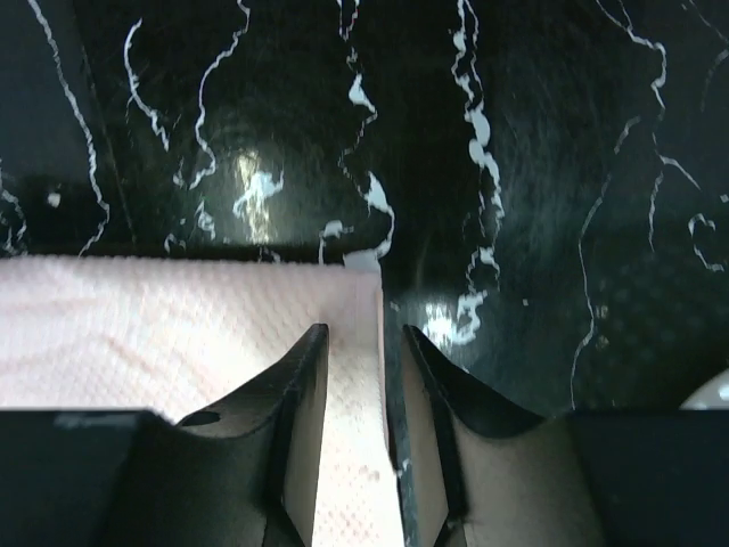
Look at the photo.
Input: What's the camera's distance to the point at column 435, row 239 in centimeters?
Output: Maybe 16.2 cm.
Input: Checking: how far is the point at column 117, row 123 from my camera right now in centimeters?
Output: Around 15.6 cm.
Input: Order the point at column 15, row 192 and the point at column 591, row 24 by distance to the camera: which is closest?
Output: The point at column 591, row 24.
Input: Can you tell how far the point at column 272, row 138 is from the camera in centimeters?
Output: Somewhere near 15.3 cm.
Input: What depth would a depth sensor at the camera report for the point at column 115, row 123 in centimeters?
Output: Roughly 15.6 cm.
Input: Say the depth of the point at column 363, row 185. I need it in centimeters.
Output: Roughly 15.7 cm from the viewpoint.
